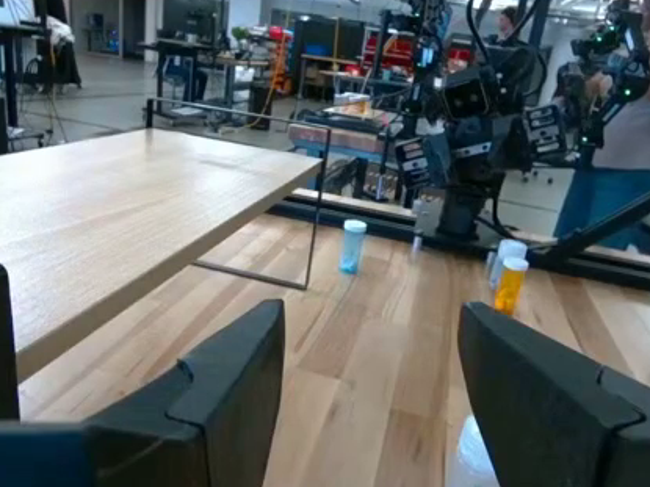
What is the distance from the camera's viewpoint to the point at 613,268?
707 mm

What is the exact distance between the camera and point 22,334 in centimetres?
17.2

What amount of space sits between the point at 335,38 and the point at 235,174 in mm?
3686

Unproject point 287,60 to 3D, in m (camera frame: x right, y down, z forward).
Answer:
(-0.294, -1.447, 3.992)

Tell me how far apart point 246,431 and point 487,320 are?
1.90 inches

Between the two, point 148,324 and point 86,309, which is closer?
point 86,309

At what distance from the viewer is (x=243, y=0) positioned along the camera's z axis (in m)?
4.075

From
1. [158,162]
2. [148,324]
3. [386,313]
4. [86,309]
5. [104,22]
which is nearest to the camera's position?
[86,309]

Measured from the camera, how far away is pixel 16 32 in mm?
3659

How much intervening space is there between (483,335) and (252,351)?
0.042m

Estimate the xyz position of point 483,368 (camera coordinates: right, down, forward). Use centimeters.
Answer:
(2.9, 2.3, 9.3)

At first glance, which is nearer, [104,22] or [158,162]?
[158,162]

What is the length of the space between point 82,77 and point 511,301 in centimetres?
452.8

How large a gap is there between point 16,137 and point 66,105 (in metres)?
0.445

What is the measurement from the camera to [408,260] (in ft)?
2.271

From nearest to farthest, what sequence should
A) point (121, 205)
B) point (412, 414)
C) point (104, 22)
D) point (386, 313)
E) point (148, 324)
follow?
point (121, 205) < point (412, 414) < point (148, 324) < point (386, 313) < point (104, 22)

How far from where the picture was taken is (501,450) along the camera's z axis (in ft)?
0.284

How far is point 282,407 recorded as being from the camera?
0.378 metres

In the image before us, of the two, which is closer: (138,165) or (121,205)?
(121,205)

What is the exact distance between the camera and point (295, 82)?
13.226 ft

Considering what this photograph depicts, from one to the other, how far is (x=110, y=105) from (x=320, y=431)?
428.2cm

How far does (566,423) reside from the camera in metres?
0.068

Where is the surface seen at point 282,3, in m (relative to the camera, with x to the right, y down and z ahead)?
(-0.334, -1.907, 4.008)
